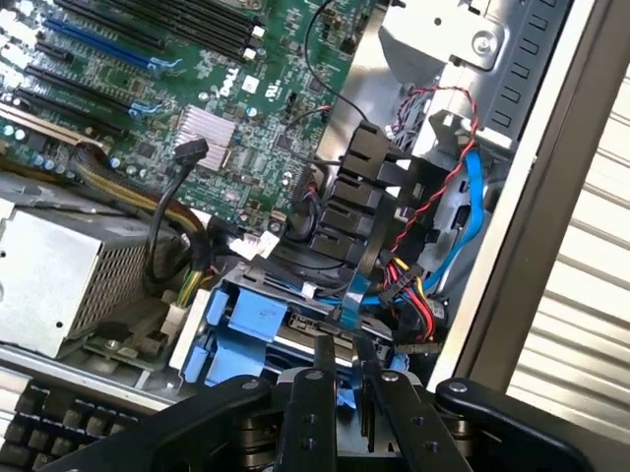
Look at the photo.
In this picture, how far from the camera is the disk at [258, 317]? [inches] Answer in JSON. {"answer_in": 8.2}
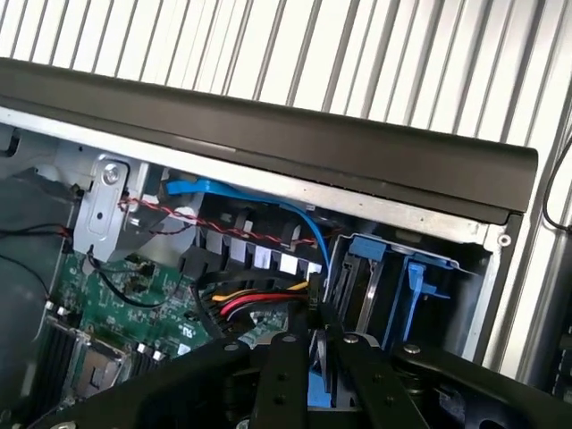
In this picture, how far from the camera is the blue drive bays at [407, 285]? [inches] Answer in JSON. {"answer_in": 8.0}
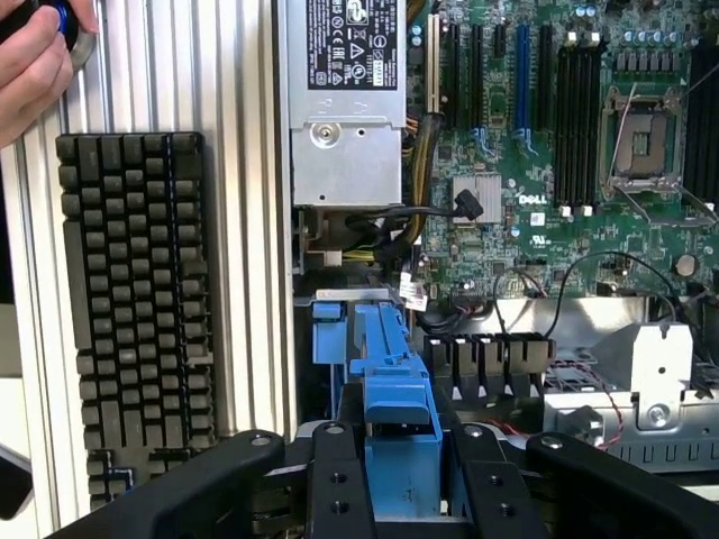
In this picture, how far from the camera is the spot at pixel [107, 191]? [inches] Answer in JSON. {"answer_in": 14.9}
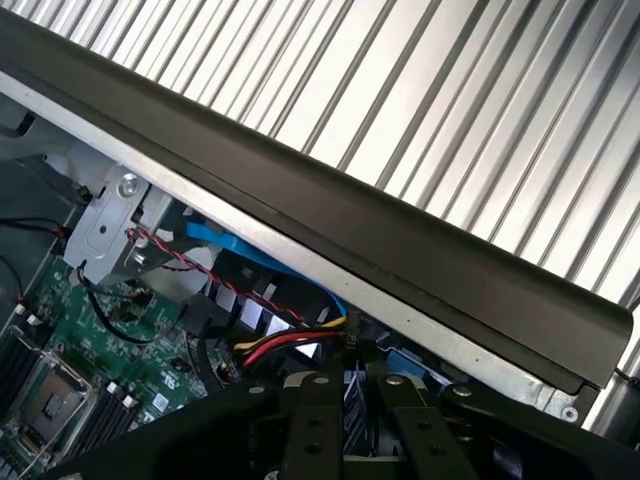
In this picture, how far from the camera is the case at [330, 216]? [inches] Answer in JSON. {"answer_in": 6.6}
